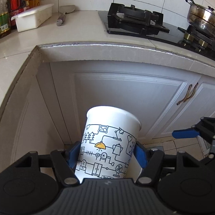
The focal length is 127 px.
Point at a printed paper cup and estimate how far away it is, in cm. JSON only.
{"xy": [109, 144], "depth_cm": 11.2}
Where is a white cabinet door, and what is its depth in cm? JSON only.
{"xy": [126, 101], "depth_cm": 52.2}
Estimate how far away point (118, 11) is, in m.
0.420
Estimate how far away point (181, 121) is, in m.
0.760
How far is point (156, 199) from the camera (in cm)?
4.6
